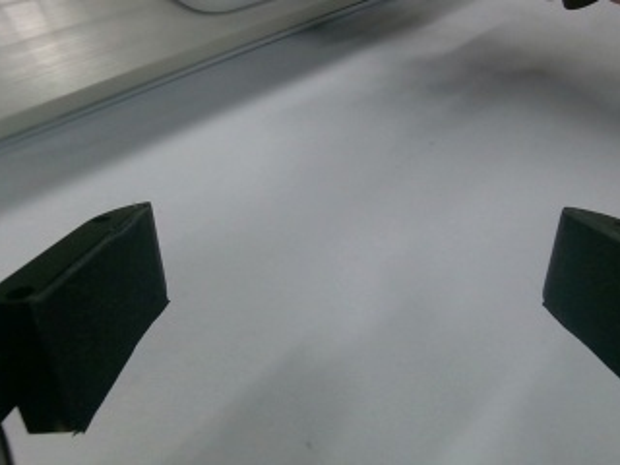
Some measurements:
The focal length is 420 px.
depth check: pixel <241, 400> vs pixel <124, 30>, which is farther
Pixel <124, 30>

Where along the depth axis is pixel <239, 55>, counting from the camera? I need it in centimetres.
26.8 cm

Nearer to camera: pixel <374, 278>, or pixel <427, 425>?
Pixel <427, 425>

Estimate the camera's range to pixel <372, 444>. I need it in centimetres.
12.7 cm

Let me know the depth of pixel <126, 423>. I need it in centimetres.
13.1 cm

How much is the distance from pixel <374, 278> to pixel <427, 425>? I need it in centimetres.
5.7 cm

